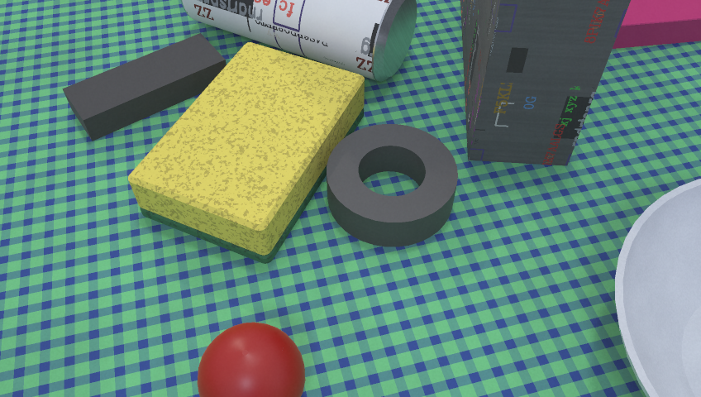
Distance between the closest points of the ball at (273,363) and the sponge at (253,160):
4 cm
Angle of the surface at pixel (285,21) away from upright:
16°
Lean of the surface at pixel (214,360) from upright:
54°
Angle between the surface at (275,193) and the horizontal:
1°
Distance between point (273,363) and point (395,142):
14 cm
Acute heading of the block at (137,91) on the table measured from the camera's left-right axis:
36°
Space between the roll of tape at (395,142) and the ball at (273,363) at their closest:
7 cm
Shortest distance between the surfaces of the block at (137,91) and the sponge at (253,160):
1 cm
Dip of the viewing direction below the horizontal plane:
51°
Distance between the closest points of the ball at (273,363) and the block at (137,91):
15 cm
